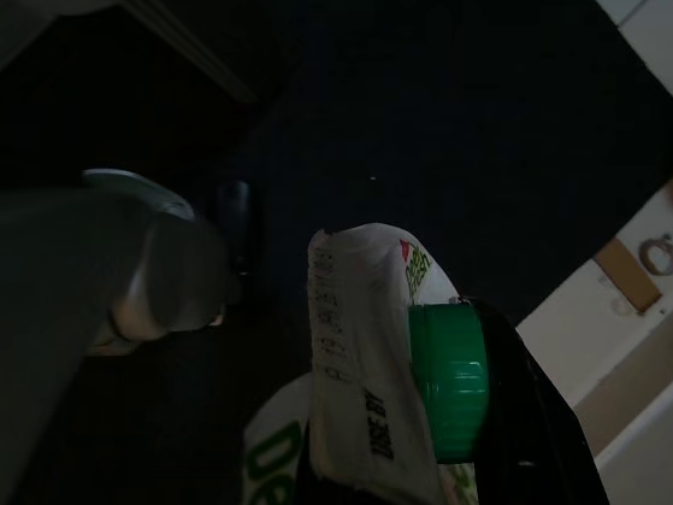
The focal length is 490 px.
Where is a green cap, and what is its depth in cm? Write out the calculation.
Position in the image: (448, 376)
Edges: (444, 303), (459, 463)
Size in pixels = sqrt((459 - 444)^2 + (463 - 303)^2) = 161 px
True size: about 2.4 cm
Depth = focal length * true size / size in pixels = 490 * 2.4 / 161 = 7.3 cm
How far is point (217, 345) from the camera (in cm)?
65.6
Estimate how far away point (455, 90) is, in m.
0.667
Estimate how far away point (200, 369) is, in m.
0.653
